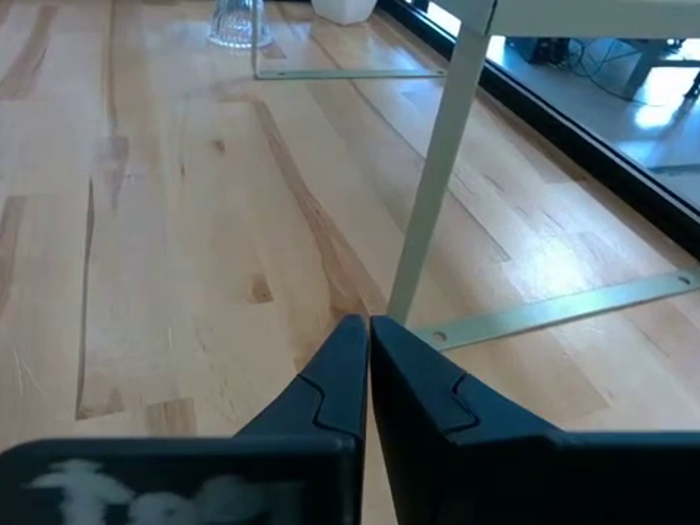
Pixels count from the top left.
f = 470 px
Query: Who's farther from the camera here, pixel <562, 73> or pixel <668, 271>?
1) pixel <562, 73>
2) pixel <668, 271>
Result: 1
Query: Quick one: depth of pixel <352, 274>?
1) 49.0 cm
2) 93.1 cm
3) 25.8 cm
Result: 3
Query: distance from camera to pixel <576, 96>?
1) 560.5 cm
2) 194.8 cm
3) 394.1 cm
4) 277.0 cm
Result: 4
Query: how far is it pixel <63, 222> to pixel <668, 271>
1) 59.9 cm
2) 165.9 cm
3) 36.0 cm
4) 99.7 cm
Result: 3
